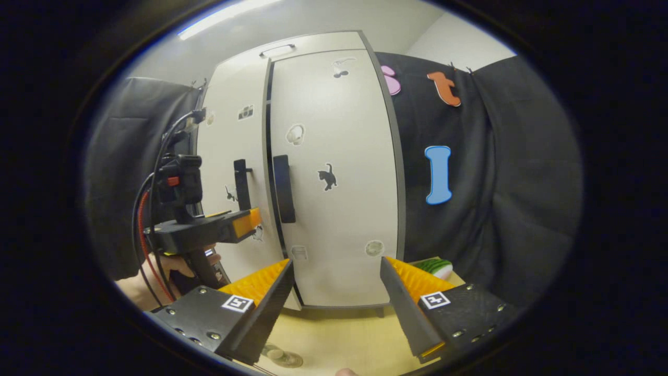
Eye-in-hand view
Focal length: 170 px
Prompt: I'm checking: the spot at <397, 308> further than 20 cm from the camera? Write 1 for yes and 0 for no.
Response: 0

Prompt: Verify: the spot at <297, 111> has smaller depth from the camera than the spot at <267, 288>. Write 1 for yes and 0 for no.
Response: 0

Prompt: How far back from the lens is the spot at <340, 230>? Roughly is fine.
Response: 35 cm

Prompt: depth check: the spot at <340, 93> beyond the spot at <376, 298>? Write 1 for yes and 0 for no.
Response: 0

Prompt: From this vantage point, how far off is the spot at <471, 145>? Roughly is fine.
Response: 59 cm

